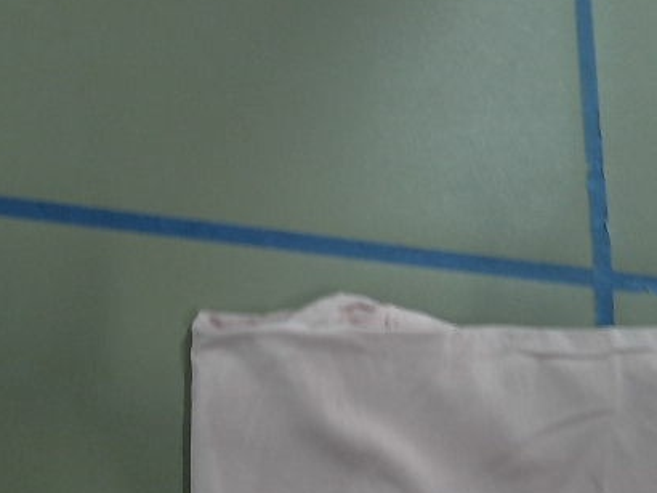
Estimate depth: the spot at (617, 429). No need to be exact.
Roughly 35 cm from the viewpoint.

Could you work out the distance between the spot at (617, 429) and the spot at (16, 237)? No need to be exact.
Just about 29 cm.

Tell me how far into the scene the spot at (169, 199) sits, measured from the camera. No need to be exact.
About 35 cm from the camera.

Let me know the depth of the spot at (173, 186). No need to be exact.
Its depth is about 36 cm.

